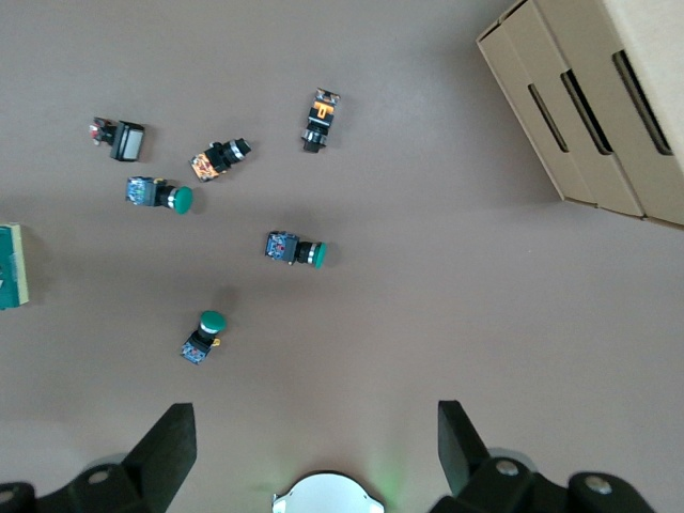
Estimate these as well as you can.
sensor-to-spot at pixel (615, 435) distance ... 653 mm
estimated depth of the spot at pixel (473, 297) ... 601 mm
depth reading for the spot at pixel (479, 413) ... 650 mm
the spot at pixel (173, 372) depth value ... 648 mm
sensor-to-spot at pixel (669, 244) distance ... 571 mm
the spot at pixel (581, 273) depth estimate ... 586 mm
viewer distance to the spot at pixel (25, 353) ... 648 mm
